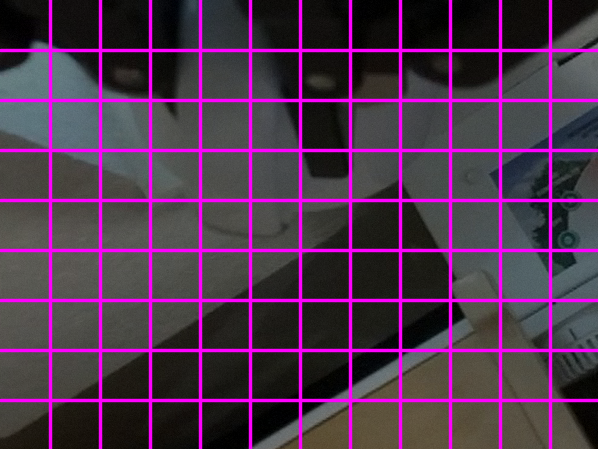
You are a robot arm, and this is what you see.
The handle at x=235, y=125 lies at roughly 15 centimeters from the camera.
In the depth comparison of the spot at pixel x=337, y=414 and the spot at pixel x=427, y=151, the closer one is the spot at pixel x=337, y=414.
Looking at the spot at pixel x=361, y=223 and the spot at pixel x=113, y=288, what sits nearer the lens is the spot at pixel x=113, y=288.
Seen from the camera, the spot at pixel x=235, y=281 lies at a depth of 60 centimeters.
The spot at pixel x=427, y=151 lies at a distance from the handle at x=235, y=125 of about 40 centimeters.
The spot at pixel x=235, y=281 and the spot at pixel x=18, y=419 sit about 19 centimeters from each other.
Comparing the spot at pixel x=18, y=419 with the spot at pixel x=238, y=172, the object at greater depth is the spot at pixel x=18, y=419.
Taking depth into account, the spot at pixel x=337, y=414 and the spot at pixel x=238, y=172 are 30 centimeters apart.
